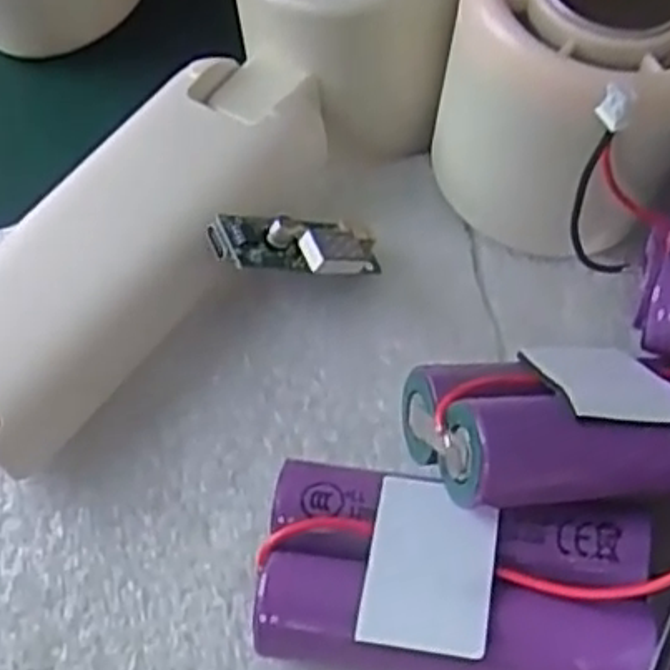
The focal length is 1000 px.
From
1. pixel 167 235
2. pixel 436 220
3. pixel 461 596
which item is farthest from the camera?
pixel 436 220

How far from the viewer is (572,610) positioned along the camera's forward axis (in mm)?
161

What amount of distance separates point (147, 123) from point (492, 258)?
0.084 m

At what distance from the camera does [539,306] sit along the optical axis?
22.6 centimetres

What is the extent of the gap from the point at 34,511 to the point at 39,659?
3.0cm

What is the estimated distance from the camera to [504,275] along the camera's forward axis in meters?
0.228

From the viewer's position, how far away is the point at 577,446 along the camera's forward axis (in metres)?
0.164

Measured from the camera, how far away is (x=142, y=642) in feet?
0.583

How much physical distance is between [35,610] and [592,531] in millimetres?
100

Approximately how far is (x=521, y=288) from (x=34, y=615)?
0.124 metres

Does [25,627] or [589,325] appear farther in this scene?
[589,325]

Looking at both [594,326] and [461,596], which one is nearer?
[461,596]

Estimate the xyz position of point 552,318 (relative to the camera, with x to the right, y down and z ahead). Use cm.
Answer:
(4.9, -0.4, 22.5)

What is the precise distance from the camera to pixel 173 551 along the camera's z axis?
189 mm

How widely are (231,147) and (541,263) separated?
0.245 ft

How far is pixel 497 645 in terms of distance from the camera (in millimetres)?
162

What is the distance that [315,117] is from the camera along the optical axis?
9.09 inches

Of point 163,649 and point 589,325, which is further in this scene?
point 589,325

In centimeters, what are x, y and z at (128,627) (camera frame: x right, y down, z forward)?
(-3.7, 5.3, 18.0)

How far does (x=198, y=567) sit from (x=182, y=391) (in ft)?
0.131

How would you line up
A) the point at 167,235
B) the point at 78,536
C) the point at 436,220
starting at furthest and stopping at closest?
the point at 436,220
the point at 167,235
the point at 78,536

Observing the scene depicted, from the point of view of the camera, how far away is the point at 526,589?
0.537ft

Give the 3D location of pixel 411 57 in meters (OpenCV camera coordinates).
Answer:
(0.018, -0.064, 0.234)
